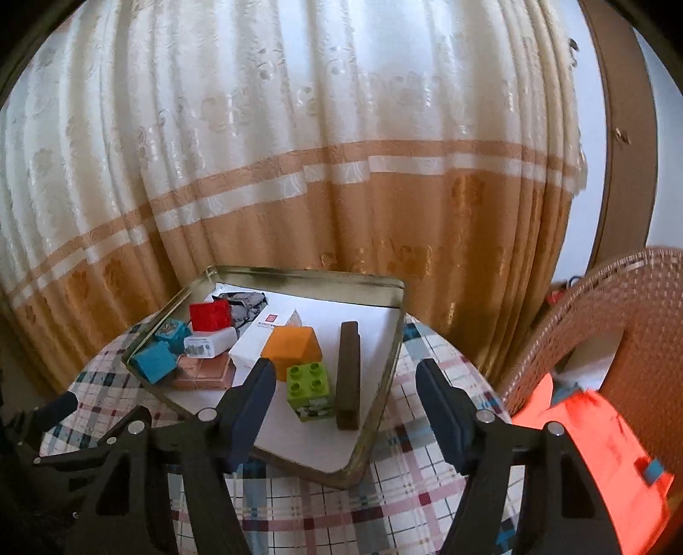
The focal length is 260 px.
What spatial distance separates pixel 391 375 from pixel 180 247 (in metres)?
0.421

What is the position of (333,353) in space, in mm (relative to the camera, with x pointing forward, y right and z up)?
(254, -11, -58)

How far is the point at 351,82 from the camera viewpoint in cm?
29.9

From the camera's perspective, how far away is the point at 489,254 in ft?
1.703

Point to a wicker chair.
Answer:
(619,308)

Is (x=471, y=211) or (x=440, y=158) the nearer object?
(x=440, y=158)

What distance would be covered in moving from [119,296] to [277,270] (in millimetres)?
409

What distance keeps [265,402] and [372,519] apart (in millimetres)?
127

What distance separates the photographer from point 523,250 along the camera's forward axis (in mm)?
475

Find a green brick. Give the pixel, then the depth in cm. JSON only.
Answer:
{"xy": [310, 391], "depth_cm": 18.0}

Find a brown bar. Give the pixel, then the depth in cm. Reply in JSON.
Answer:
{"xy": [348, 374], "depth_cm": 20.3}

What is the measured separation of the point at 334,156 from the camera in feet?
1.210

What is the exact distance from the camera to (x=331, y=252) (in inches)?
18.39

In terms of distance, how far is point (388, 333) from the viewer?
26.2 centimetres

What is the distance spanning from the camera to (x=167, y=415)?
21.2 cm

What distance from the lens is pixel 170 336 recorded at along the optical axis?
0.259 m

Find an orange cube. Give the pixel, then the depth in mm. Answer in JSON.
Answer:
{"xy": [295, 348], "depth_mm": 216}

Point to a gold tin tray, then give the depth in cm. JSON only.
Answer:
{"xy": [376, 423], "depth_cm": 16.2}

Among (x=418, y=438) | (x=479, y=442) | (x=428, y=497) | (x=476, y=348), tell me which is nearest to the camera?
(x=479, y=442)

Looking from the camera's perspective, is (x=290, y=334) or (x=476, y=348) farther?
(x=476, y=348)

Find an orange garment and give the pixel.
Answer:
[598,440]

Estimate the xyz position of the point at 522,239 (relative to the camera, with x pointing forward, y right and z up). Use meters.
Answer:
(0.459, 0.381, 0.118)

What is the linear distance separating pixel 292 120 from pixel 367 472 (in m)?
0.405
